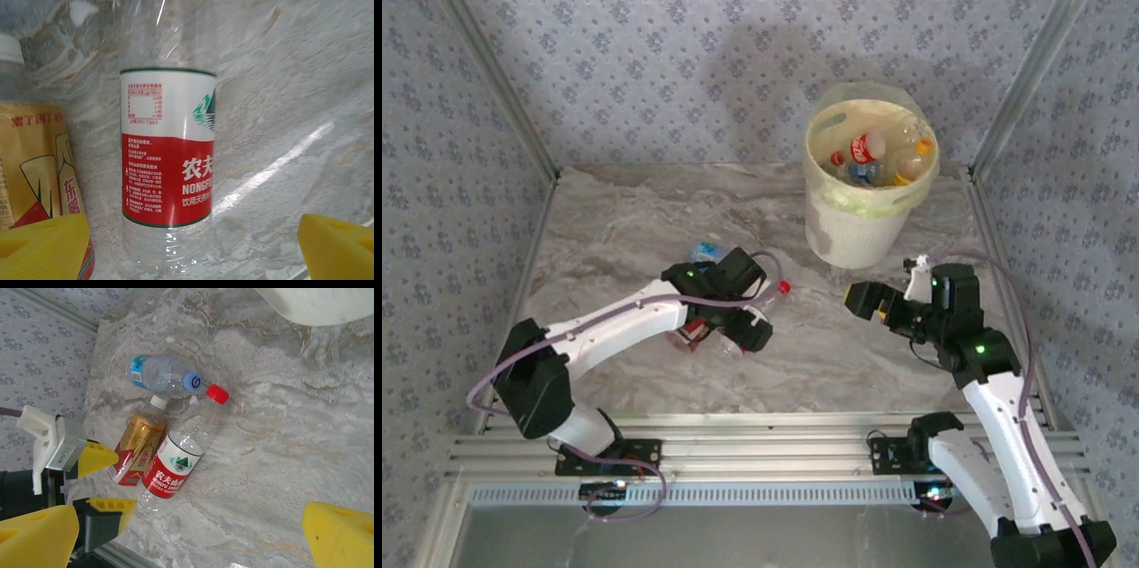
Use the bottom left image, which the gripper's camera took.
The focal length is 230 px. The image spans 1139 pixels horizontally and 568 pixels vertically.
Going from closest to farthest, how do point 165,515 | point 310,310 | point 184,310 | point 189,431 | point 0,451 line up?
point 310,310
point 189,431
point 165,515
point 184,310
point 0,451

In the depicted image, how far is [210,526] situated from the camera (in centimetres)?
33.6

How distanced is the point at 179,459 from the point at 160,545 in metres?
0.178

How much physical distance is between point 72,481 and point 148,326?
0.529 m

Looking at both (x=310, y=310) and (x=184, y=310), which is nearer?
(x=310, y=310)

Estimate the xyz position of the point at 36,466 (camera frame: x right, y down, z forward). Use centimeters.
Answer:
(-14.6, 3.7, 21.9)

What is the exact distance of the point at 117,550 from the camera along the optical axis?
0.485 m

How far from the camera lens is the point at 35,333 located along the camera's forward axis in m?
0.748

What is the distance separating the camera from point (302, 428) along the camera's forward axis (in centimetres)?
27.3

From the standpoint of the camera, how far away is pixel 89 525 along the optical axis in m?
0.224

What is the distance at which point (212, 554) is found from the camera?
324mm

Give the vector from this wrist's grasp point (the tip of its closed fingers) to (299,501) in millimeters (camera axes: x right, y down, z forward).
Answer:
(127, 49, 167)

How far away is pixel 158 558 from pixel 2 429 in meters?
0.609

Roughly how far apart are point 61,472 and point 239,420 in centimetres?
24.3

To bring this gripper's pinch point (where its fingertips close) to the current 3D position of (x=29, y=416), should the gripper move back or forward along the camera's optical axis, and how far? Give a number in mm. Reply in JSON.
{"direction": "forward", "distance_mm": 130}

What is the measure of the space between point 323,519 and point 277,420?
232 millimetres

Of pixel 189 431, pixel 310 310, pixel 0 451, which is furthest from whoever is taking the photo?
pixel 0 451

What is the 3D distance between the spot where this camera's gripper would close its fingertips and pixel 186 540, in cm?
30.4

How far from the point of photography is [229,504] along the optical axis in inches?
12.67

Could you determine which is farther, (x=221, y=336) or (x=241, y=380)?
(x=221, y=336)

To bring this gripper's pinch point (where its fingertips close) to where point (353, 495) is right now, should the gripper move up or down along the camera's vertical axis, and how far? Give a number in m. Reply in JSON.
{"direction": "down", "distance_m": 0.033}

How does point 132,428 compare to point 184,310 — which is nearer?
point 132,428

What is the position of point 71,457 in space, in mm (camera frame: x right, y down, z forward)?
(-116, 29, 226)

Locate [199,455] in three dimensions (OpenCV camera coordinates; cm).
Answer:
(1.8, 4.2, 35.0)

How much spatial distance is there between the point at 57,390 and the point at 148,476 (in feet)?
2.002

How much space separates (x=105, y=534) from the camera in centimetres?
24.2

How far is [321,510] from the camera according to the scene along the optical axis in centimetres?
8.2
